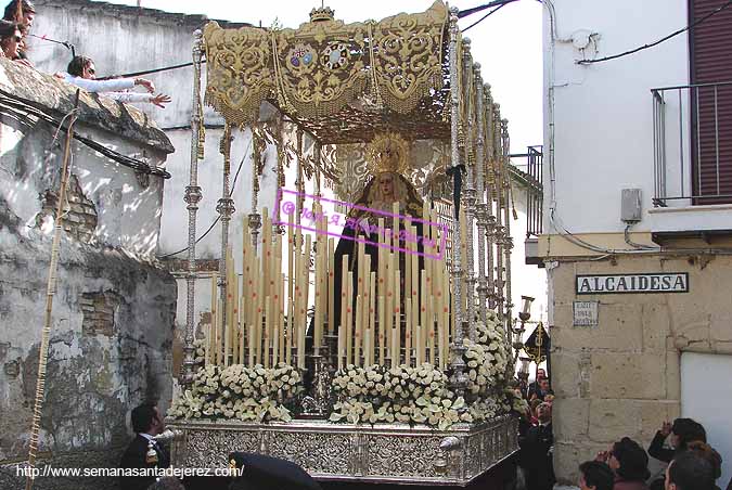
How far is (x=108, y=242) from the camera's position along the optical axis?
7.07 metres

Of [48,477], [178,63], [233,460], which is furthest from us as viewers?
[178,63]

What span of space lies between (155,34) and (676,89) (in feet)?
26.0

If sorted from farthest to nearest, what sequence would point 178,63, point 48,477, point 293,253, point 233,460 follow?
point 178,63
point 293,253
point 48,477
point 233,460

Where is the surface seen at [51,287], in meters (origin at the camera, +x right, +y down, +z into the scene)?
(-1.83, 0.25, 5.43)

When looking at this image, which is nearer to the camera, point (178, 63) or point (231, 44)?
point (231, 44)

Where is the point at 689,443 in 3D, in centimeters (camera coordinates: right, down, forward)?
(212, 131, 613)

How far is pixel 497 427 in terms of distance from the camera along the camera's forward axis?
7.21m

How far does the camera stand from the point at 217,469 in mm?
6496

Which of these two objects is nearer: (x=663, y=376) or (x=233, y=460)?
(x=233, y=460)

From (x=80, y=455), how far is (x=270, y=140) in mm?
3230

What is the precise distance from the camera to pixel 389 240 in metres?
6.94

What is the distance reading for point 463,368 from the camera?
6.37m

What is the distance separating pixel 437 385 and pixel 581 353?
1.74 metres

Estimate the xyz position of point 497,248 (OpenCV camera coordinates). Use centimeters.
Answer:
(122, 4, 865)

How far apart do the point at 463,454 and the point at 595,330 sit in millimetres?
1954

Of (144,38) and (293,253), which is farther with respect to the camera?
(144,38)

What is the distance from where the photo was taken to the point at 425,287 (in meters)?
6.66

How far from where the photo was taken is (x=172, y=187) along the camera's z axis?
12594 mm

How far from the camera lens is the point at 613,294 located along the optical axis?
24.6 feet

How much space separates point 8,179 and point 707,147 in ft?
17.2

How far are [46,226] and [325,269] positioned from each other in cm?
204

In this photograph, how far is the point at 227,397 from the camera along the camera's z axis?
6.66 m
